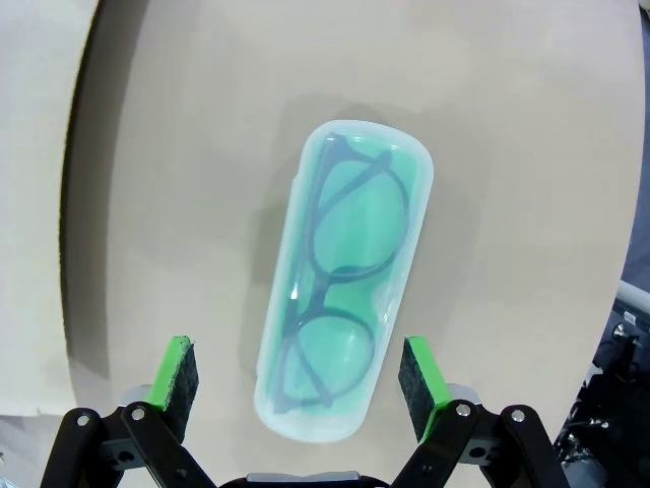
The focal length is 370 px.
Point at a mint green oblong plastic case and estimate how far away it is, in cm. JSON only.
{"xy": [364, 178], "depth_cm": 17.0}
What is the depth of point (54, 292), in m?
0.159
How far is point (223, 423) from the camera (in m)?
0.216
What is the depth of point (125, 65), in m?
0.170
